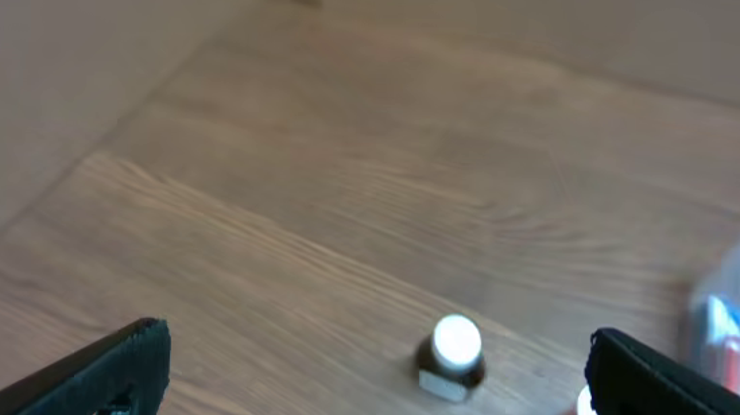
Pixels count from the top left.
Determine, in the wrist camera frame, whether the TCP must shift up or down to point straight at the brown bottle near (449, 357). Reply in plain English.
It's down.
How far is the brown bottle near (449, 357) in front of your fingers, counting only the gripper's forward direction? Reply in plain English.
About 12.9 centimetres along the axis.
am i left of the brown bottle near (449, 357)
Yep.
